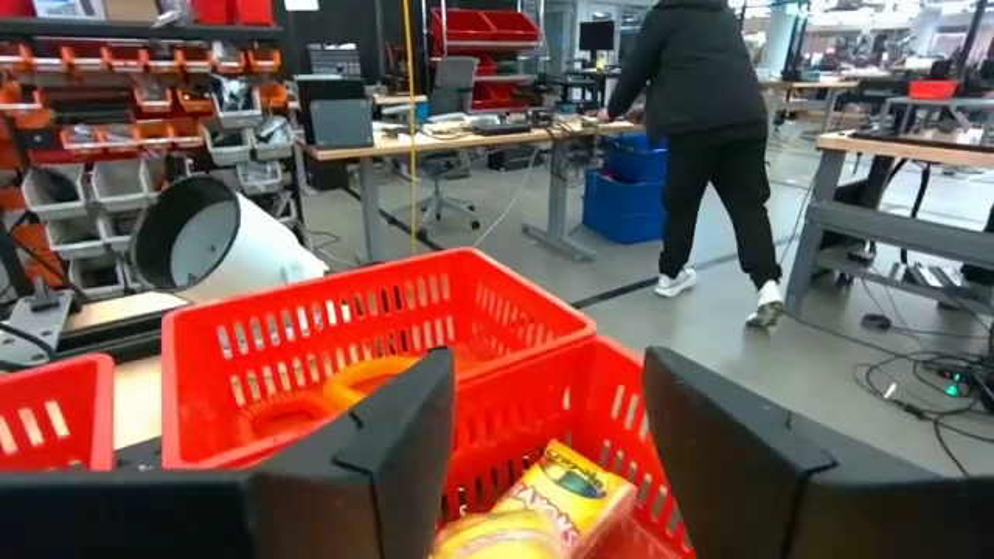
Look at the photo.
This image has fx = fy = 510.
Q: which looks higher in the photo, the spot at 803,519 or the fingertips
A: The fingertips
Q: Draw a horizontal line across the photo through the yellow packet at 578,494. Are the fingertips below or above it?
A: Above
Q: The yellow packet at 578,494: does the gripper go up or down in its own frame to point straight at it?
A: Down
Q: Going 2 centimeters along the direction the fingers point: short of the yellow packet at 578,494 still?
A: Yes
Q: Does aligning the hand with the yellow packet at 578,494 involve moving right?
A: Yes
